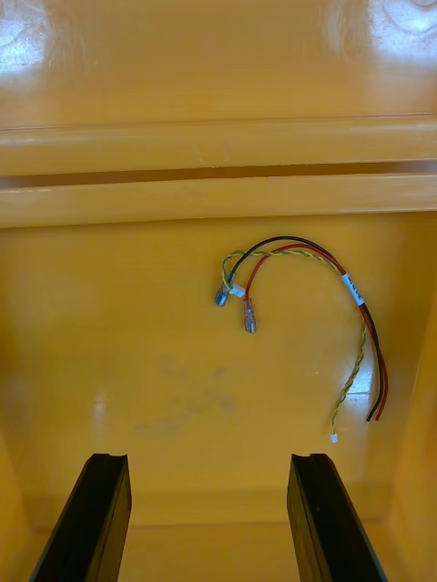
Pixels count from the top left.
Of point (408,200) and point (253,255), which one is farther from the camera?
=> Point (253,255).
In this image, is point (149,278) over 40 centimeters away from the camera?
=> Nope.
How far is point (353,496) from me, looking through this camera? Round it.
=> 29 centimeters.
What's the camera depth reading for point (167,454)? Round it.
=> 27 centimeters.
